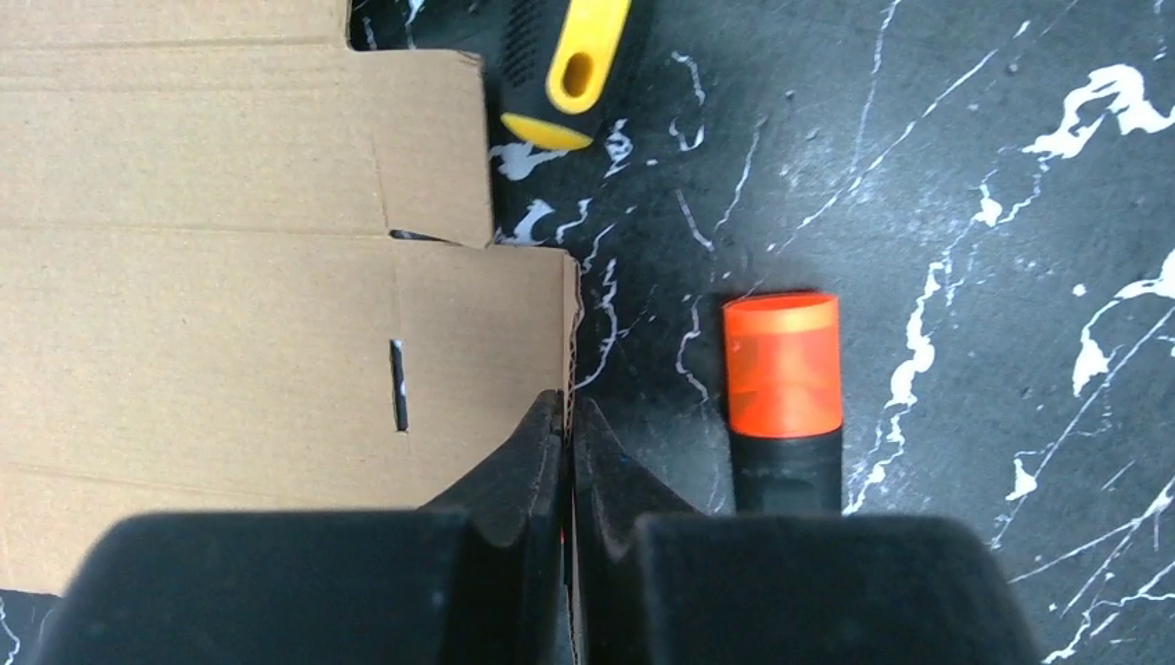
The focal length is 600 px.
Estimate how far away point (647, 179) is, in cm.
15.1
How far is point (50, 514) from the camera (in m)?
0.209
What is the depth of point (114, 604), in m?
0.030
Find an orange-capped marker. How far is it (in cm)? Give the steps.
Location: (780, 326)
Endpoints: (729, 407), (839, 402)
Apparent size = √((839 − 729)² + (407 − 402)²) = 110 px
Real size ≈ 2.6 cm
Depth = focal length × real size / apparent size = 600 × 2.6 / 110 = 14.2 cm
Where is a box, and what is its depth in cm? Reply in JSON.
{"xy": [226, 148], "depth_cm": 16.0}
